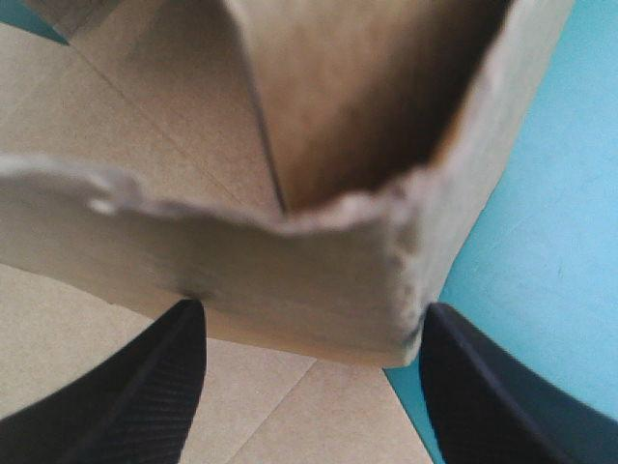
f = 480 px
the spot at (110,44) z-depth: 31.8cm
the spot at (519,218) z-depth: 21.5cm
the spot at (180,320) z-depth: 10.4cm
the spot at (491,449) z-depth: 8.1cm
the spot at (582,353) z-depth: 19.4cm
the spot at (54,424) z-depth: 6.7cm
